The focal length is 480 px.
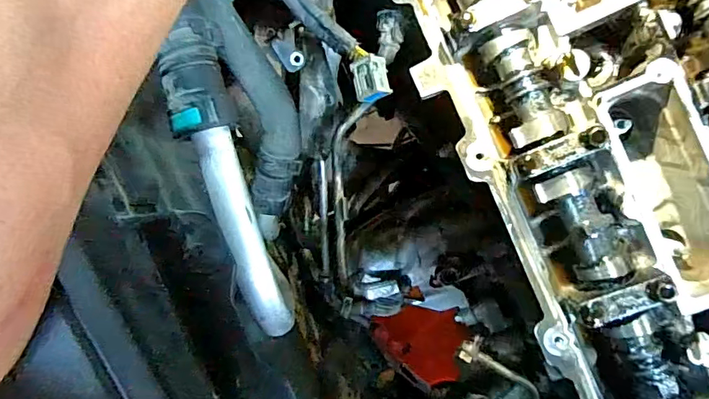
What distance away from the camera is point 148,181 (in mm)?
221

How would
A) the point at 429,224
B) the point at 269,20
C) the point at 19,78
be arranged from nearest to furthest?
the point at 19,78, the point at 269,20, the point at 429,224

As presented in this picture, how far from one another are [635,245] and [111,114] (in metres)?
0.31

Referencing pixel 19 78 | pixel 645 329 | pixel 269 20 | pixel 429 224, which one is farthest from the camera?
pixel 429 224

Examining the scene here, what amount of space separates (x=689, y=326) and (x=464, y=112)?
0.19 metres

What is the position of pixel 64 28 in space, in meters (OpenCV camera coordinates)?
(-0.062, -0.037, 0.103)

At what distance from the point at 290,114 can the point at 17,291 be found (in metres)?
0.21

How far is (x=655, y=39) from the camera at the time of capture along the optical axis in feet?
0.97

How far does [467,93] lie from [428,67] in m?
0.03

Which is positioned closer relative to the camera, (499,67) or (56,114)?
(56,114)

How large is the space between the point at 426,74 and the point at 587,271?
16.2cm

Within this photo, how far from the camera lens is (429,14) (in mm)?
320

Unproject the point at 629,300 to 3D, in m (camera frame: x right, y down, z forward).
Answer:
(0.161, 0.059, 0.282)

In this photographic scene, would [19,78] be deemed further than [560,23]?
No

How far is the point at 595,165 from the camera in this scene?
321mm

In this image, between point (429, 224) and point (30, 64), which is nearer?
point (30, 64)

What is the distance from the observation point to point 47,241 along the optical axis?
11.9 centimetres

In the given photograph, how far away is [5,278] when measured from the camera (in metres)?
0.11

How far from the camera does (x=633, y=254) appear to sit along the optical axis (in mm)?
316

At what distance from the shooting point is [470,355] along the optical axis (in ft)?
1.28

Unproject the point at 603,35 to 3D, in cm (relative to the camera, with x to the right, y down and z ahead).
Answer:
(18.2, -11.9, 35.1)

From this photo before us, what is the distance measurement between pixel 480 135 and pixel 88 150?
0.25m

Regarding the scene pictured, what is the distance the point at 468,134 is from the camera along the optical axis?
1.044 feet
